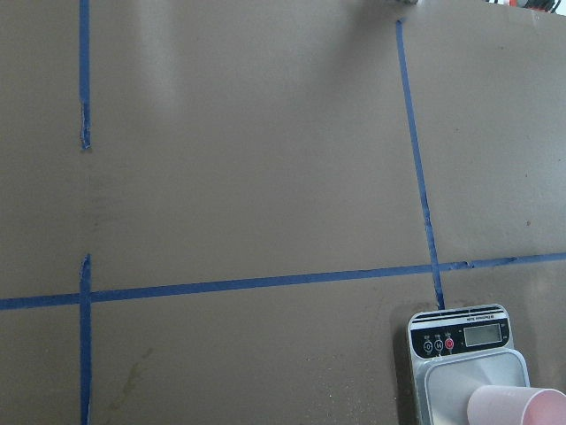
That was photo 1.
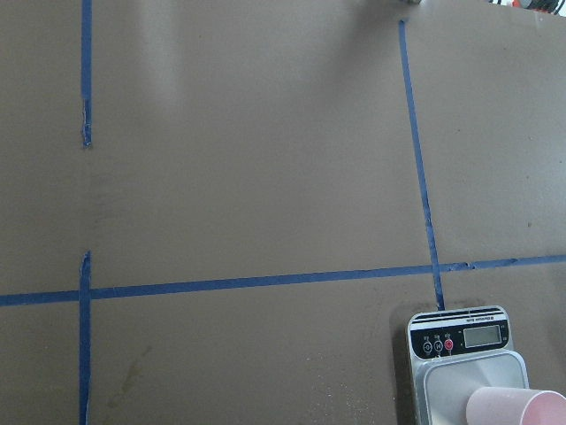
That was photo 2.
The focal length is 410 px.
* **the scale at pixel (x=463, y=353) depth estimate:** 48.5 cm
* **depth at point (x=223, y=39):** 48.7 cm
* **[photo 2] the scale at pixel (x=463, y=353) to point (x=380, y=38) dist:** 41.8 cm
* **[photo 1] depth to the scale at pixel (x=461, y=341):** 48.8 cm
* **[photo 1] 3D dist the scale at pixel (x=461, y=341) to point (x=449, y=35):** 42.9 cm
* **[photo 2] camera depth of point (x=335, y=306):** 46.7 cm
